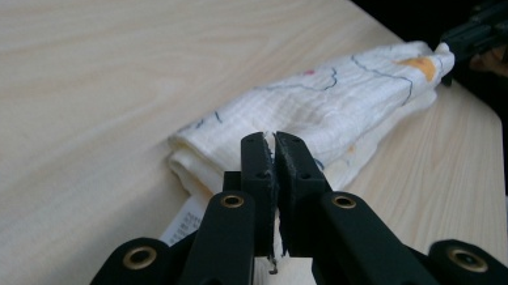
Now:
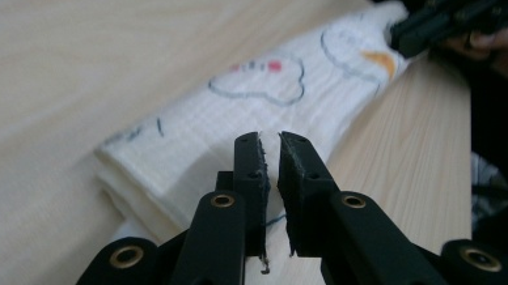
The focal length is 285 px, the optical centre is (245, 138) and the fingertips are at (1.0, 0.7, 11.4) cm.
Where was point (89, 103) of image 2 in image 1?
[164, 107]
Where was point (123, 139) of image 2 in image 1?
[192, 127]
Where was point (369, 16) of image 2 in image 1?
[398, 48]
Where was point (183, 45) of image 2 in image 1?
[238, 67]
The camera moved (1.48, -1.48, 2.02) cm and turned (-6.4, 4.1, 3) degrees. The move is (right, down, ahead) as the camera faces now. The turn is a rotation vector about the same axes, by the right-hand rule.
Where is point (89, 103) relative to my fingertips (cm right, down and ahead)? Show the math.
In image 1: (164, 107)
Lens distortion: small
Corrected for the turn = (164, 107) rotated by (6.4, -4.1, -3) degrees = (137, 78)
Disparity in x = 137 - 89 = 48 px
Pixels from centre = 137 - 245 = -108 px
Depth = (focal length · move right - pixels from centre · move ahead) / disparity = (285 · 1.48 - (-108) · 2.02) / 48 = (421.8 - (-218.16)) / 48 = 639.96 / 48 = 13.3 cm
Right of the camera = (x - centre x) · depth / focal length = (89 - 245) · 13.3 / 285 = -7.3 cm
Down from the camera = (y - centre y) · depth / focal length = (103 - 138) · 13.3 / 285 = -1.6 cm
From the fingertips = (right, down, depth) - fingertips = (-7.3, -1.6, 13.3) - (1.0, 0.7, 11.4) = (-8.3, -2.3, 1.9) cm
Between the fingers? no
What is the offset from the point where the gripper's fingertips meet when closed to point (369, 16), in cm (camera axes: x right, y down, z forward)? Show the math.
In image 1: (398, 48)
Lens distortion: small
Corrected for the turn = (398, 48) rotated by (6.4, -4.1, -3) degrees = (373, 8)
Disparity in y = 8 - 16 = -8 px, too small to triangulate
Depth by eye ≈ 24.5 cm
Right of the camera ≈ 10.8 cm
Down from the camera ≈ -10.6 cm
From the fingertips = (right, down, depth) - fingertips = (10.8, -10.6, 24.5) - (1.0, 0.7, 11.4) = (9.8, -11.3, 13.1) cm
Between the fingers? no
